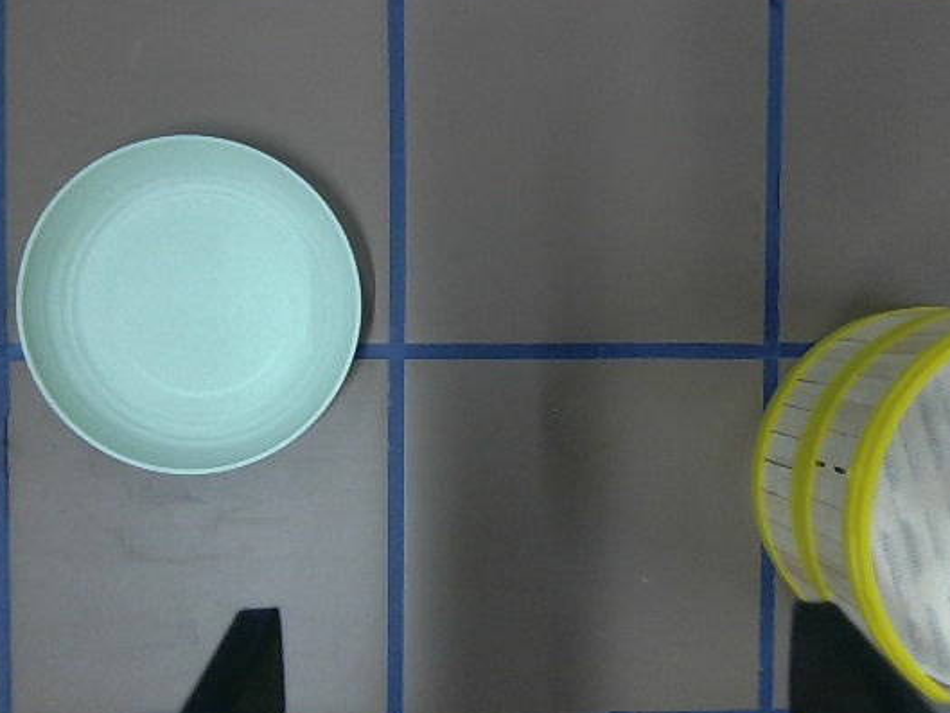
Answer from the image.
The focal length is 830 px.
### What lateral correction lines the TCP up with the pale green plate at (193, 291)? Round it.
Approximately 18 centimeters left.

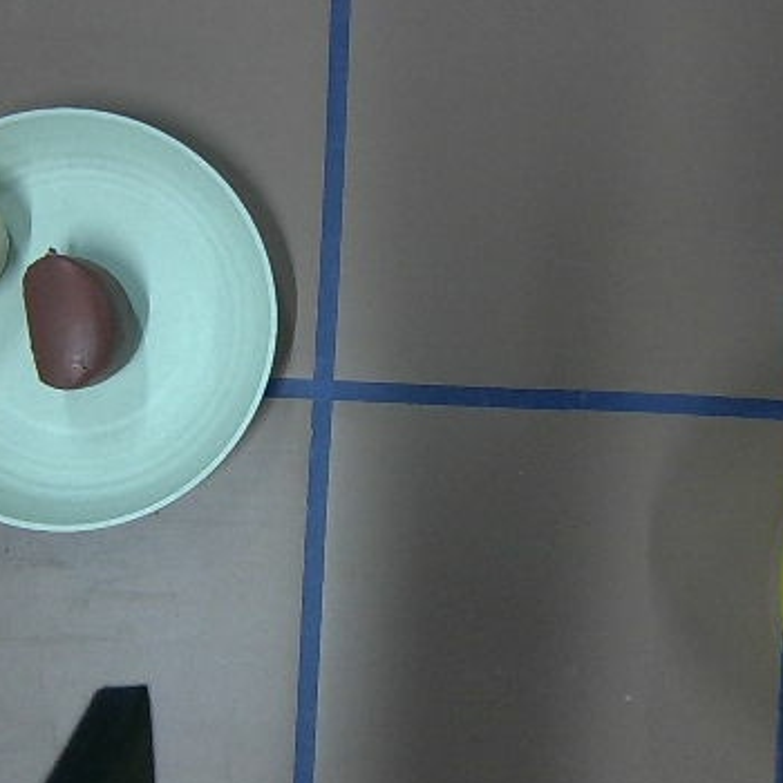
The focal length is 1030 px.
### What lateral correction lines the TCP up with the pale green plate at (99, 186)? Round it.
Approximately 15 centimeters left.

